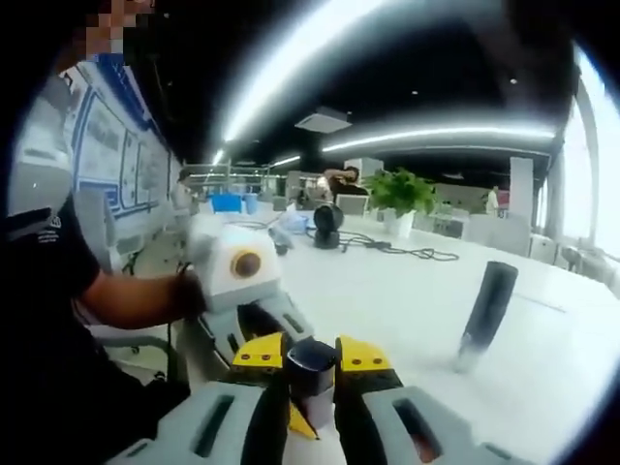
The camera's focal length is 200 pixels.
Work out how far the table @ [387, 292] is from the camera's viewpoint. Somewhere near 36.3 cm.
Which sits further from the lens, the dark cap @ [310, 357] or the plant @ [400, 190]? It's the plant.
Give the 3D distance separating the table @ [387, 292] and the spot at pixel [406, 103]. Around 349.5 cm.
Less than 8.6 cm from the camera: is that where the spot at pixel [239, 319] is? No.
